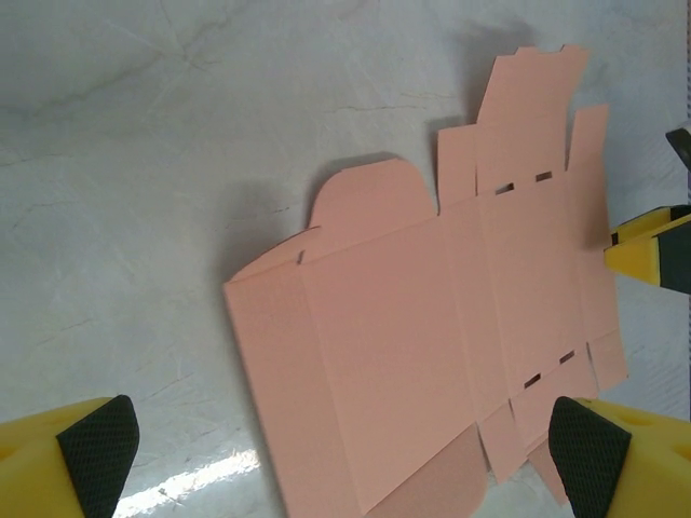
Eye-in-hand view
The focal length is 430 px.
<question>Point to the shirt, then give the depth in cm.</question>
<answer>I can't tell, because I don't see any shirt.</answer>
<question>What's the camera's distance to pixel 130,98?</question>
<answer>15.4 cm</answer>
